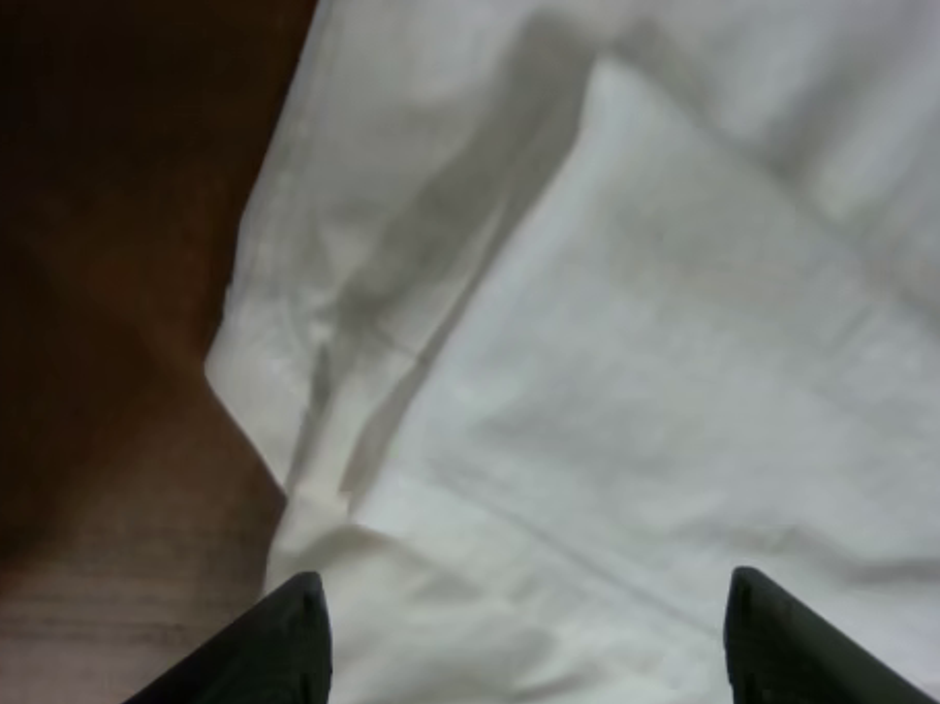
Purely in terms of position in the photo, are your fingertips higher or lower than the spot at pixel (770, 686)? higher
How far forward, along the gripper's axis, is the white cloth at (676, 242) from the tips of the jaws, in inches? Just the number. 3.9
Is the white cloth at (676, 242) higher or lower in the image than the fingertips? higher
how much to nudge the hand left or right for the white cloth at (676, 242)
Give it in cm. 3.7 right
